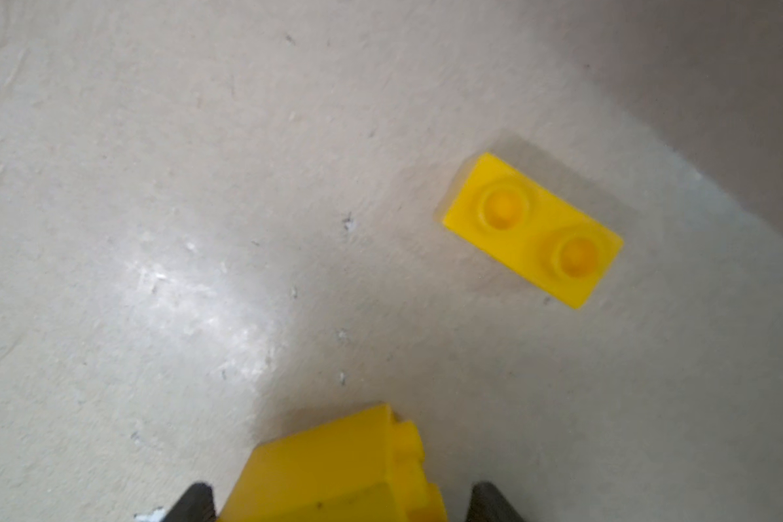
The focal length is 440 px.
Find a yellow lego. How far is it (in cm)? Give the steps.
Position in the image: (508, 215)
Opposite edges: (462, 186), (601, 276)
Span in pixels = √((601 − 462)² + (276 − 186)²) = 166 px
Real span ≈ 3.1 cm
Distance from the camera = focal length × real span / span in pixels = 440 × 3.1 / 166 = 8.2 cm
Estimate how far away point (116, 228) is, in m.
0.116
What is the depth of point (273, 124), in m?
0.110
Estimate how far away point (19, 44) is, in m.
0.113
